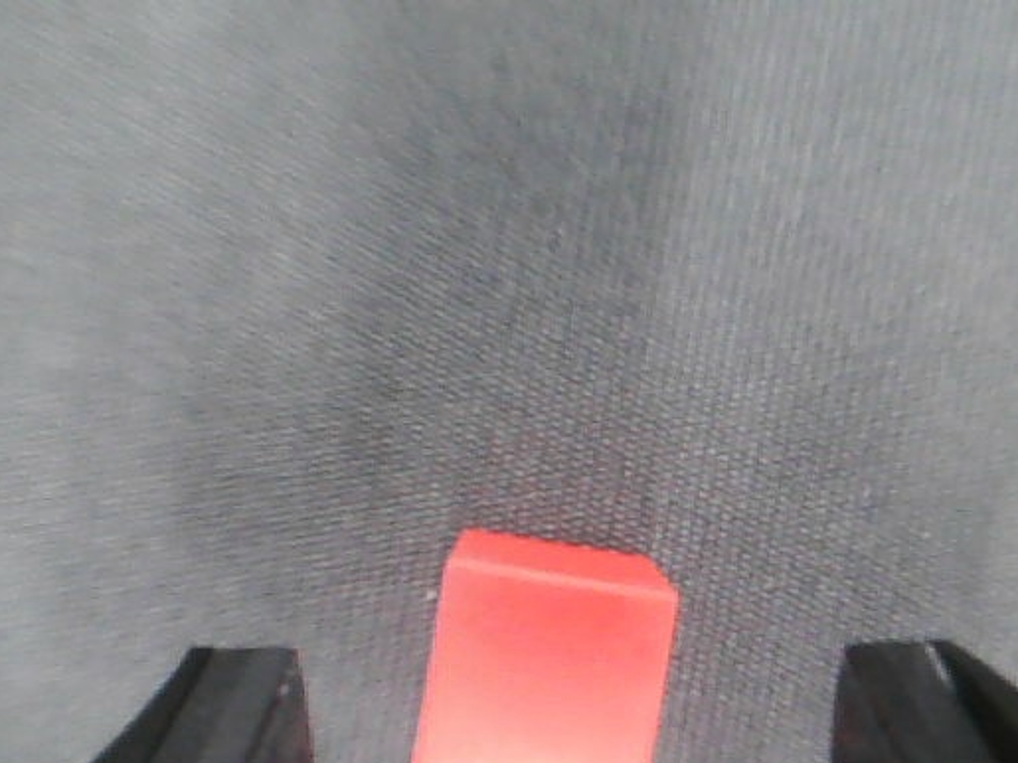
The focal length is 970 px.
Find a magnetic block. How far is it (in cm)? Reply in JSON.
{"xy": [546, 682], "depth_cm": 13.6}
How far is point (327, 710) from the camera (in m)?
0.169
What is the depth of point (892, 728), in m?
0.094
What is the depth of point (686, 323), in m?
0.170
